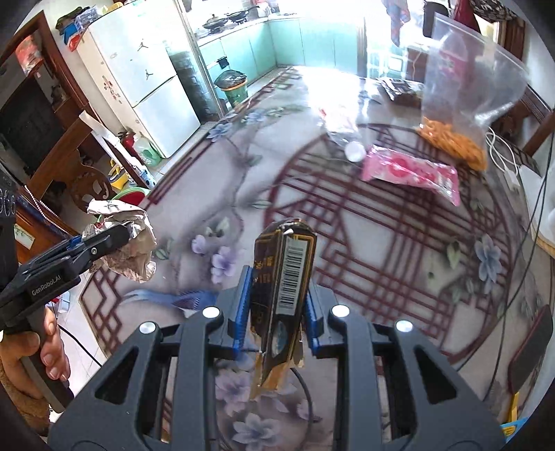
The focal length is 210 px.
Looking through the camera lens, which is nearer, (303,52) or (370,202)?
(370,202)

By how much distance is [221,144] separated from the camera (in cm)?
41.6

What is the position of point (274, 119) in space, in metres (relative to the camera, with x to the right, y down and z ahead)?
(-0.003, -0.213, 0.429)

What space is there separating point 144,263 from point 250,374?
6.69 inches

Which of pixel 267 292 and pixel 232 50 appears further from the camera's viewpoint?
pixel 232 50

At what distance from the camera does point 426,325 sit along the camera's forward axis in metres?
0.185

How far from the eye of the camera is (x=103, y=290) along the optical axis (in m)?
0.284

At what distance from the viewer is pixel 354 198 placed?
293mm

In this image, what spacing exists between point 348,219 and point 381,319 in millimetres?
140

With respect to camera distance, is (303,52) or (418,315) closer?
(418,315)

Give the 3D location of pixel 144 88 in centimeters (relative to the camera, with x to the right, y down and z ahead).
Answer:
(-101.2, -98.9, 118.8)

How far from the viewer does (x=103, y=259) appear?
5.32 inches

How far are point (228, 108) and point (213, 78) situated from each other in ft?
1.240

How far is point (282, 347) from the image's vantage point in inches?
3.28

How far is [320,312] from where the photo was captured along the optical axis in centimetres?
7.9

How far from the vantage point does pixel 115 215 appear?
0.149 meters

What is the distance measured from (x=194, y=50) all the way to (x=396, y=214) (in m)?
1.815

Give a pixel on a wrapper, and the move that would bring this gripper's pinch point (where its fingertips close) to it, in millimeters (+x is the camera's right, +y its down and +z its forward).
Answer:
(283, 278), offset (2, -11, -43)
